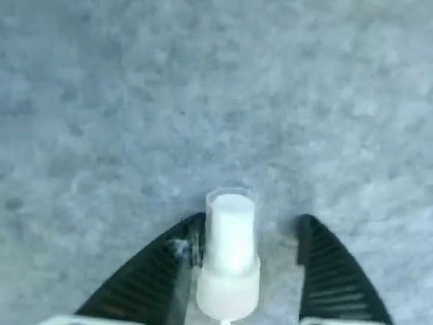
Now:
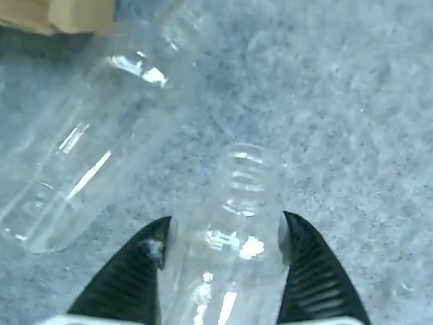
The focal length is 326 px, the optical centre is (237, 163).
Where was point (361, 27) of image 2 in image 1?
[192, 144]
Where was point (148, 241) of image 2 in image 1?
on the gripper
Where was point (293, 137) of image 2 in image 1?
hidden
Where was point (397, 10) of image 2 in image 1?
[228, 118]
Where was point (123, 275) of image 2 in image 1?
on the gripper
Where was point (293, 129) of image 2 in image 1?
hidden
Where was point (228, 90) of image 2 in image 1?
[73, 230]
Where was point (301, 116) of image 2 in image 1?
hidden
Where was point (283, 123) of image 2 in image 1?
hidden
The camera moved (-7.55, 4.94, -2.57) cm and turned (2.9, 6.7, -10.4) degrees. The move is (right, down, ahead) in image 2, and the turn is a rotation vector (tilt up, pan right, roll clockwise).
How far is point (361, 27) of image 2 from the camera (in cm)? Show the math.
Match in image 1: (192, 144)
Lens distortion: small
Corrected for the turn = (192, 144) rotated by (-2.9, -6.7, 10.4) degrees = (155, 149)
Disparity in x = 155 - 361 = -206 px
Pixels from centre = 155 - 237 = -82 px
Depth = (focal length × move right - pixels from centre × move ahead) / disparity = (326 × (-7.55) - (-82) × (-2.57)) / (-206) = (-2461.3 - 210.74) / (-206) = -2672.04 / (-206) = 13.0 cm
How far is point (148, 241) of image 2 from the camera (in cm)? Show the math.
Match in image 1: it moves with the camera, so can't triangulate
Estimated depth ≈ 10.4 cm
